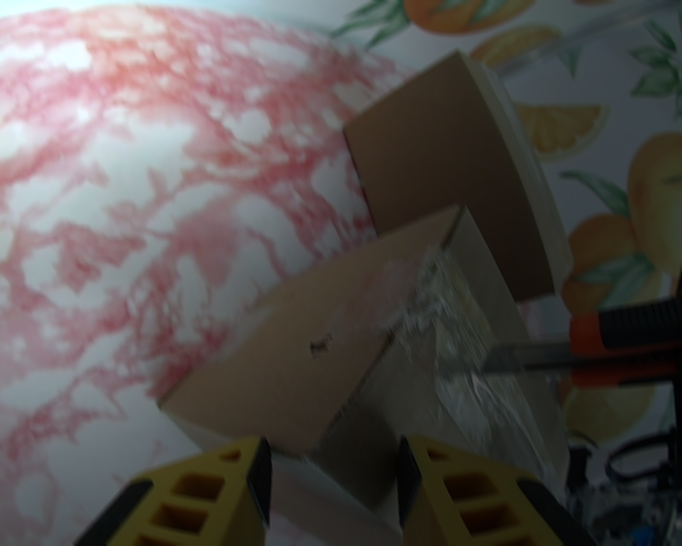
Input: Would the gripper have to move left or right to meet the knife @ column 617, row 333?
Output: right
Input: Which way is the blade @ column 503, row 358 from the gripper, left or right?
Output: right
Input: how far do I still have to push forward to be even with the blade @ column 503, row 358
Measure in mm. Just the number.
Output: 29
